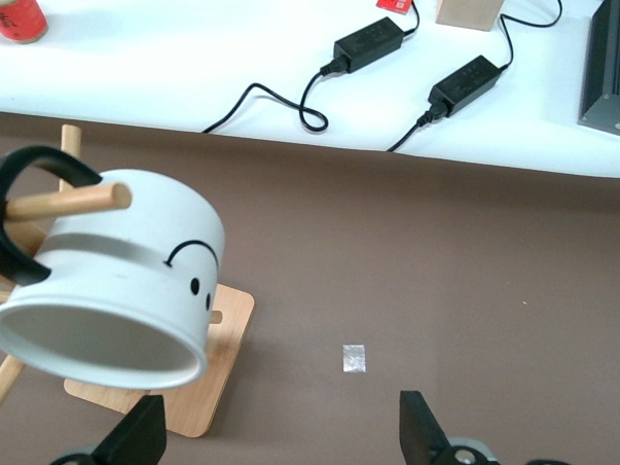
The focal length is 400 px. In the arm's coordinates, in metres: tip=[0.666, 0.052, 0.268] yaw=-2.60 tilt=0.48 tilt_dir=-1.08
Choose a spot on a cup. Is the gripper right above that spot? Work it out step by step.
Cup: pixel (108, 308)
Where the gripper would land: (295, 409)
Offset right in the image ~ -0.070 m
Offset up in the image ~ 0.036 m
Image right, in the arm's axes = (cos(yaw), sin(yaw)) = (cos(-2.60), sin(-2.60)) = (-0.857, -0.516)
Image up, in the arm's axes = (-sin(yaw), cos(yaw)) = (0.516, -0.857)
Move = offset right * image right + offset up * image up = -0.070 * (-0.857, -0.516) + 0.036 * (0.516, -0.857) = (0.079, 0.005) m
New position = tip + move = (0.666, 0.052) + (0.079, 0.005) = (0.745, 0.057) m
Distance to move = sqrt(0.079**2 + 0.005**2) = 0.079 m
Lined up (within 0.02 m)? 0.079 >= 0.02, so no
